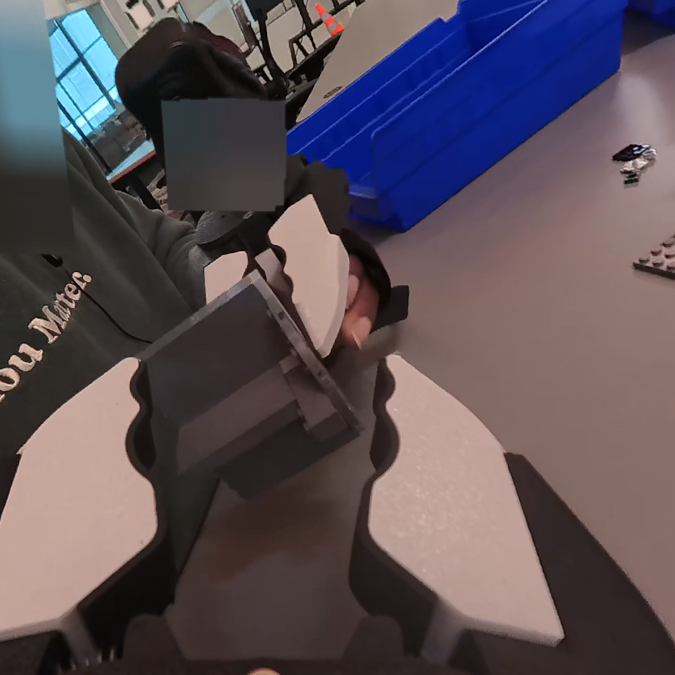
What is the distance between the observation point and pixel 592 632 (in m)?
0.06

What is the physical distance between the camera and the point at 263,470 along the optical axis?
0.17m

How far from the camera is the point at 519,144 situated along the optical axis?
0.50 metres

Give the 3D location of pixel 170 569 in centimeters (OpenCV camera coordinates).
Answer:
(-2.9, 4.1, 6.9)

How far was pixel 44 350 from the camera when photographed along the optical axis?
22.1cm

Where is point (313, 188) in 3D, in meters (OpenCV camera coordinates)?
(-0.014, -0.071, 0.227)

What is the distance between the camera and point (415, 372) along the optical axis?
121 millimetres

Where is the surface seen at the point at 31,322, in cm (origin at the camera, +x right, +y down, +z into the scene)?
(-17.0, -0.8, 22.3)

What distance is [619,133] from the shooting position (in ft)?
1.42

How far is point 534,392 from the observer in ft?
0.87

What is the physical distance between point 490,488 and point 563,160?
1.404 ft

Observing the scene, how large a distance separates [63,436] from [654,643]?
0.10 metres

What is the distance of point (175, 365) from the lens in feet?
0.50

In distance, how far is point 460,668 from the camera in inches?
2.45
